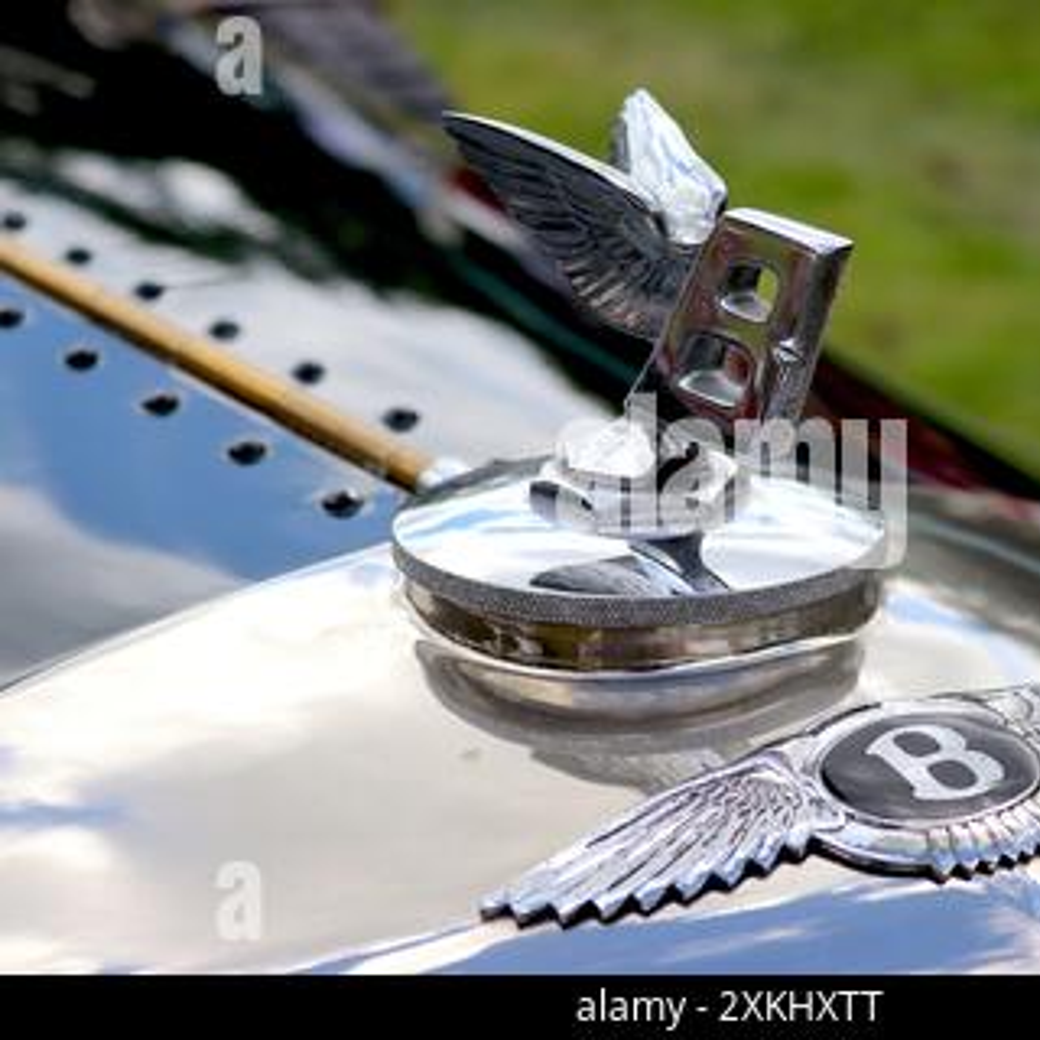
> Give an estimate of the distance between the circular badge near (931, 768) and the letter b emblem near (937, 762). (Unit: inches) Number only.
0.1
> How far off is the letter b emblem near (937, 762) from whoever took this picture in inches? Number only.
28.2
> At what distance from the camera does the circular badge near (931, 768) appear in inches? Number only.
28.1
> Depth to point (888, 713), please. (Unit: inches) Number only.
28.8
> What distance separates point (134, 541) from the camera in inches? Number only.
31.1
